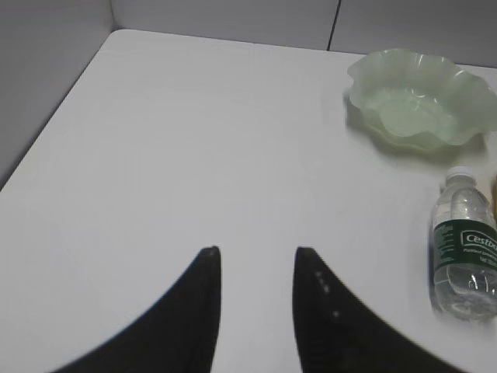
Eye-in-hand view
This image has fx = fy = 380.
Is the bottle at (463, 245) inside 60 cm of the manipulator's finger tips? Yes or no?
Answer: yes
